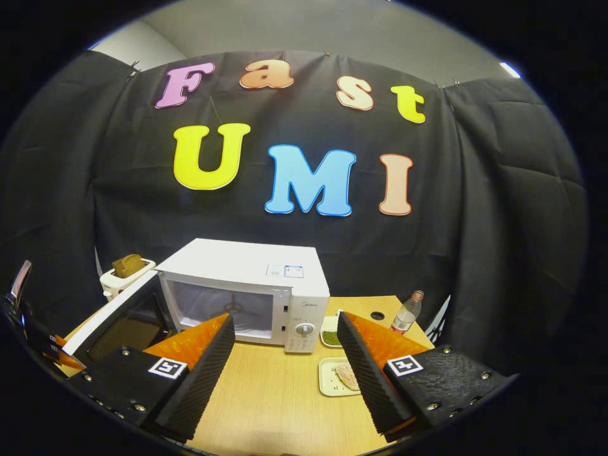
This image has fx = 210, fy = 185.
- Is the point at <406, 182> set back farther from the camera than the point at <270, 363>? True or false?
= True.
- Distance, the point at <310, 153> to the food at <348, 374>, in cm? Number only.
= 80.9
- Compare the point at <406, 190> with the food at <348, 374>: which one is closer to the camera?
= food at <348, 374>
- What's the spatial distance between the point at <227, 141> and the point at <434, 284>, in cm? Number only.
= 118.8
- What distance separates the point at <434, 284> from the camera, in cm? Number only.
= 82.4
